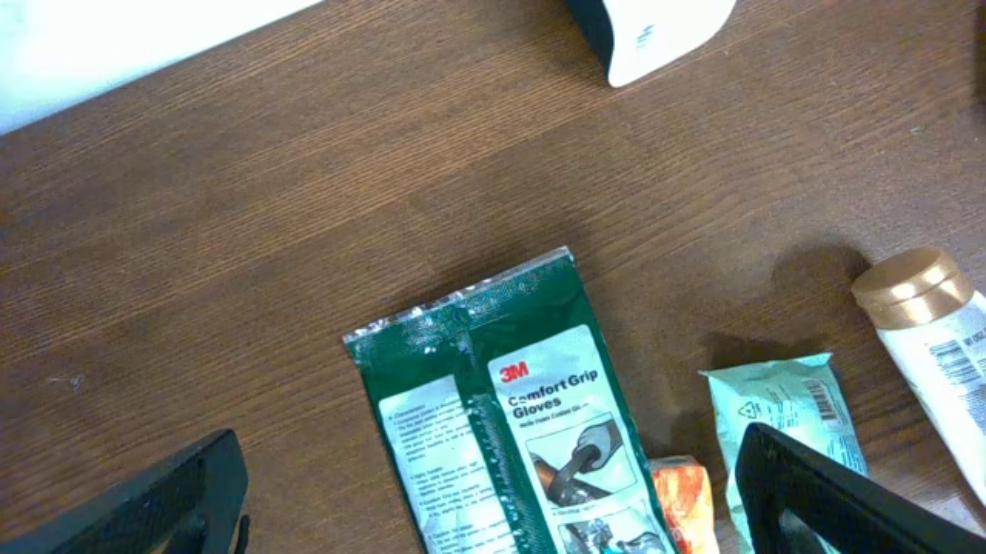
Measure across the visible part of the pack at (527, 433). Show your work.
Real size ≈ 13.2 cm
Opposite edges: (400, 481), (622, 398)
Size in pixels = √((622 − 400)² + (481 − 398)²) = 237 px
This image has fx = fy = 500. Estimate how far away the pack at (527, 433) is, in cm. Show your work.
Distance from the camera = focal length × real size / size in pixels = 500 × 13.2 / 237 = 27.8 cm
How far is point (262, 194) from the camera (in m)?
0.317
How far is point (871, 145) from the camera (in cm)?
32.3
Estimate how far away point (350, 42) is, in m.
0.331
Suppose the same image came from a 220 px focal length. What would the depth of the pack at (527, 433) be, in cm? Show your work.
Distance from the camera = focal length × real size / size in pixels = 220 × 13.2 / 237 = 12.3 cm
